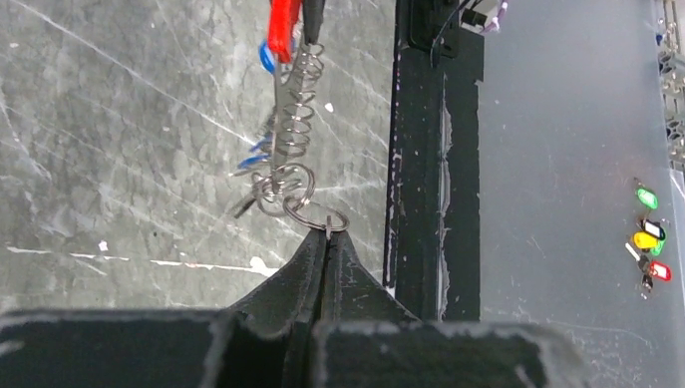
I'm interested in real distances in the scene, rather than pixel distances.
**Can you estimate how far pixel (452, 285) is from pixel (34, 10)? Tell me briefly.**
~46.7 cm

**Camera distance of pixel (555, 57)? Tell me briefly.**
Maybe 60.6 cm.

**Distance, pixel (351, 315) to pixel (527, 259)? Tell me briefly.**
Approximately 49.8 cm.

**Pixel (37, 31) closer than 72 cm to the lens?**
Yes.

